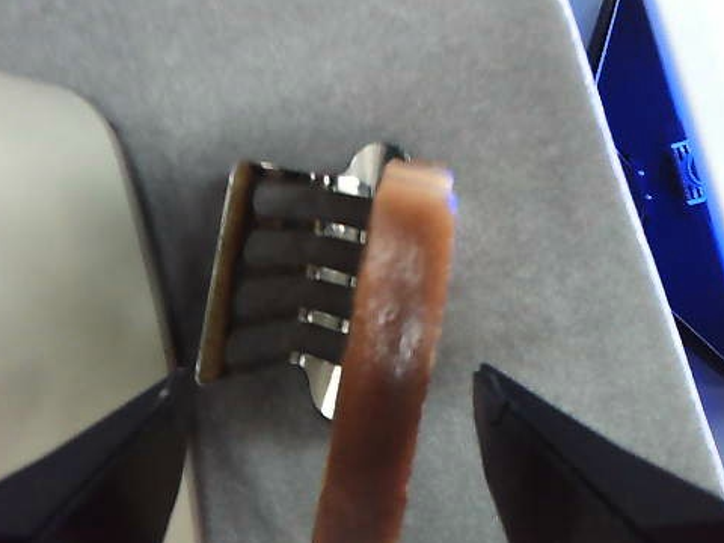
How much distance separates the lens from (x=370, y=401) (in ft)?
0.443

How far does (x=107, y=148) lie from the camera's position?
0.937 ft

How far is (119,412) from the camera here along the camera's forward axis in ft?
0.302

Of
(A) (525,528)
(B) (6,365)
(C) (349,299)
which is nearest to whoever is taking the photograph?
(A) (525,528)

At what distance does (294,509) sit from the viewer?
29.7cm

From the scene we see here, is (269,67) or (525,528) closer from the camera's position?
(525,528)

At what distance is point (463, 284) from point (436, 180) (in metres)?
0.132

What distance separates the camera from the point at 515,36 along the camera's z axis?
0.263 meters

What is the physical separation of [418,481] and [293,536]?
22.6cm

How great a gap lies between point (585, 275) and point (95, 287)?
0.185 m

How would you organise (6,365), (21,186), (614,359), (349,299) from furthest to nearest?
(349,299) → (614,359) → (21,186) → (6,365)

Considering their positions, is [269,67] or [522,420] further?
[269,67]

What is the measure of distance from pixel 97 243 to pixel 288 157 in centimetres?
8.7

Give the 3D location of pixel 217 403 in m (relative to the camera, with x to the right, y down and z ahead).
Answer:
(-0.065, 0.059, 0.307)

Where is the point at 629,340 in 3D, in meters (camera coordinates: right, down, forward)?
(0.098, 0.025, 0.258)

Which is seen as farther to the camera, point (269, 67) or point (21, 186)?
point (269, 67)

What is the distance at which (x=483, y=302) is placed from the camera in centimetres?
27.3

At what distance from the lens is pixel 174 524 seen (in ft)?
0.259

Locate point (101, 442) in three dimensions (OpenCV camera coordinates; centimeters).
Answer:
(-3.1, 2.1, 8.2)

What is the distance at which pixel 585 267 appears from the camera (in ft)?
0.857

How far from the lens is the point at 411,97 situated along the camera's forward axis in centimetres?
27.6

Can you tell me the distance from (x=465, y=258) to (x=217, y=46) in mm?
144

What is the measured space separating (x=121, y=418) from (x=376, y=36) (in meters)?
0.225
